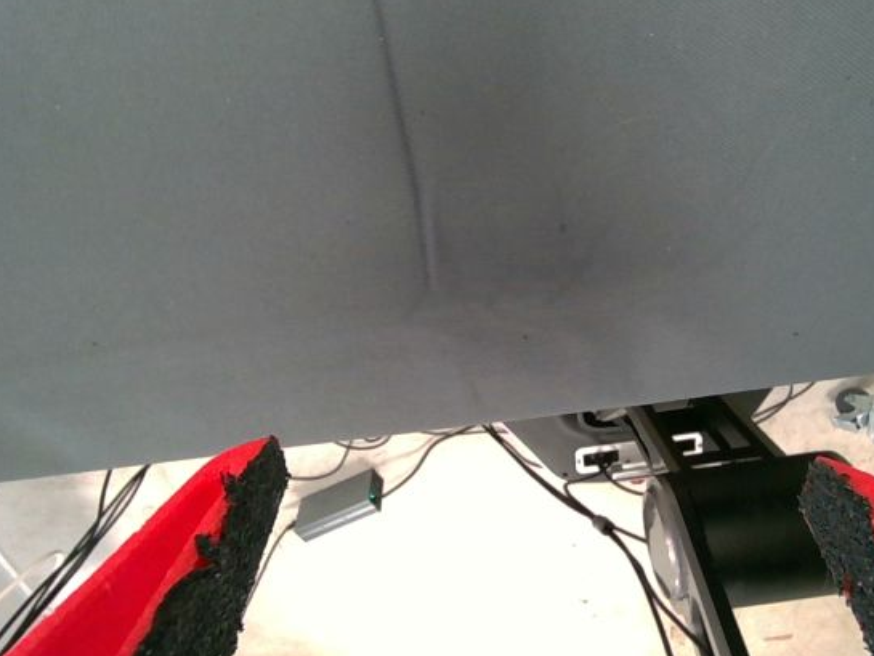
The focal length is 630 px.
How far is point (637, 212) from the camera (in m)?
0.211
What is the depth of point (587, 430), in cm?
100.0
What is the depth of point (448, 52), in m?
0.180
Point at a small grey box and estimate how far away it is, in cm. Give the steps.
Position in the image: (337, 504)
Edge pixels: (293, 525), (381, 486)
Apparent size = sqrt((381 - 293)^2 + (525 - 486)^2) = 96 px
Actual size: about 22.5 cm
Distance from the camera = focal length * actual size / apparent size = 630 * 22.5 / 96 = 147.7 cm
